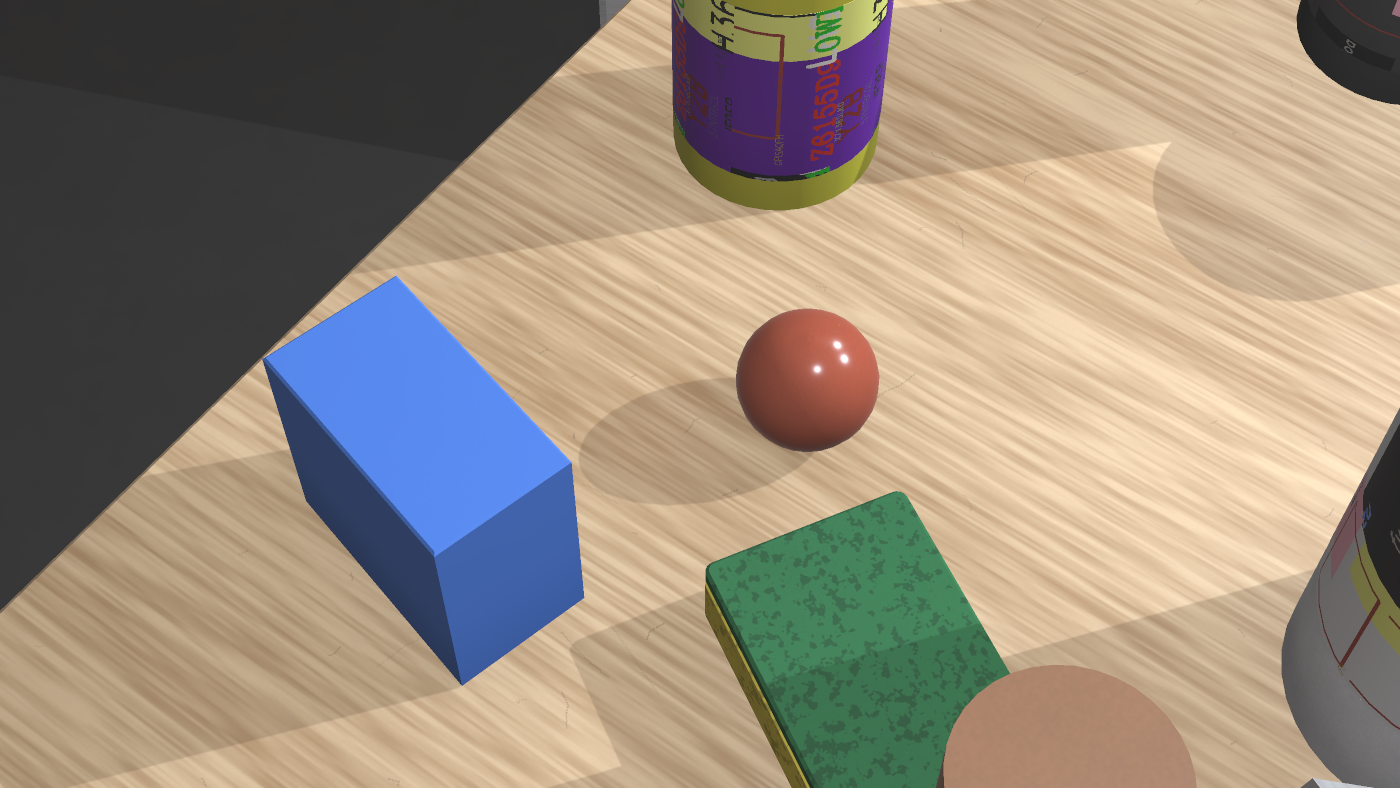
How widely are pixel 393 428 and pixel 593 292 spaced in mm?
135

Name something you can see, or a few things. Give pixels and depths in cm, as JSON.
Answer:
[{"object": "box", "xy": [430, 477], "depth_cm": 52.8}]

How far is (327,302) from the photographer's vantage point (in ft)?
2.143

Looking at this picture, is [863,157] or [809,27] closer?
[809,27]

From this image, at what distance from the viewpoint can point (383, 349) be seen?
55.0 cm

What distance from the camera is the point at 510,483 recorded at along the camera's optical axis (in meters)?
0.527

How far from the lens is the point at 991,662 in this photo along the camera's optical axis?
55.3cm

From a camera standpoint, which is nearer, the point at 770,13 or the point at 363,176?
the point at 770,13

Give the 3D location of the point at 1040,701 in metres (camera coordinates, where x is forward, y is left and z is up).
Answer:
(0.248, -0.041, -0.037)

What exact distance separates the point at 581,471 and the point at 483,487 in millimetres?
94

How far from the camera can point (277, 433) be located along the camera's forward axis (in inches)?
24.64

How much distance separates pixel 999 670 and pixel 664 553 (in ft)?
0.355

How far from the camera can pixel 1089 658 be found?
1.917 ft

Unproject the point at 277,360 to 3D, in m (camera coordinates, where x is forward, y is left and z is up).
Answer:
(0.548, 0.113, 0.009)

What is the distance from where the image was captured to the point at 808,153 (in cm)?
65.2

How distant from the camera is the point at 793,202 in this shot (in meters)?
0.672

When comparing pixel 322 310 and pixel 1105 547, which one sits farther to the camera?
pixel 322 310

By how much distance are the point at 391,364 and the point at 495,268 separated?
11.9 centimetres
